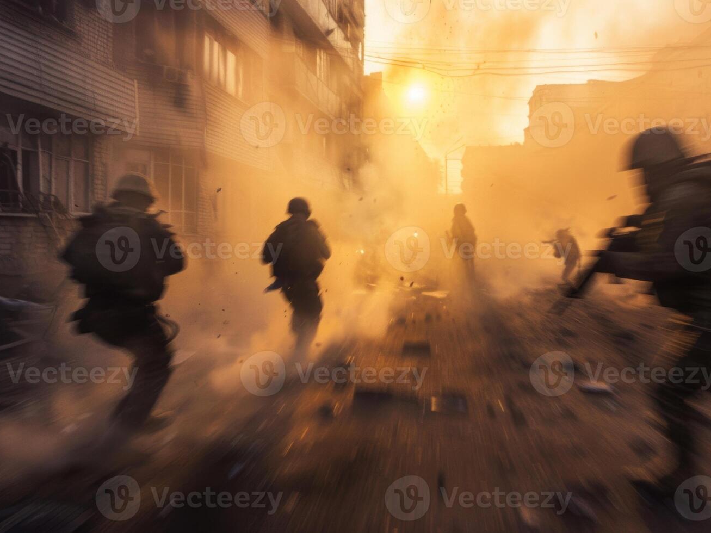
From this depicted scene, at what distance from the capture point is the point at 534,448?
2.72m

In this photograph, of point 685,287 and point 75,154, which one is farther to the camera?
point 75,154

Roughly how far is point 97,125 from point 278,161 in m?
6.79

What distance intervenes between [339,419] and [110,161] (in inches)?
392

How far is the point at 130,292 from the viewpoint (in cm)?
304

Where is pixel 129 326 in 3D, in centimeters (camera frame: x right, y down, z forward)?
(-162, 43, 308)

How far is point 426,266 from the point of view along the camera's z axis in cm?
1698

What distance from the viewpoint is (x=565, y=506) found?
2122 mm

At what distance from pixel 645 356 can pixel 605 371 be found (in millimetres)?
1021

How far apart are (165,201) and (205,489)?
35.0 ft

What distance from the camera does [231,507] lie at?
7.31ft

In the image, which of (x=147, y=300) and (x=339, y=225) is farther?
(x=339, y=225)

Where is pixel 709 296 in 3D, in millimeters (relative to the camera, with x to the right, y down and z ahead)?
(1762, 148, 1986)

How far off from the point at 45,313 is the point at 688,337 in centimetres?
812

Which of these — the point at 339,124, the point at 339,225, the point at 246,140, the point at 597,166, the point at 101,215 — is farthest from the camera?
the point at 597,166

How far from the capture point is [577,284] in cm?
257

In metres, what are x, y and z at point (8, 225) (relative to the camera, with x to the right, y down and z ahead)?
(-6.51, -0.76, 8.20)

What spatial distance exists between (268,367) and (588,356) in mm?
3754

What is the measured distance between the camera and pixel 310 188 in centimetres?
1793

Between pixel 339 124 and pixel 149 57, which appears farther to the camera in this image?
pixel 339 124

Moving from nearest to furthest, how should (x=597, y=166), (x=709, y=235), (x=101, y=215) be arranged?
(x=709, y=235) < (x=101, y=215) < (x=597, y=166)

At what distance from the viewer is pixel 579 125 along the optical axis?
38.5 meters

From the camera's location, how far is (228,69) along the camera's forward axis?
43.3 ft
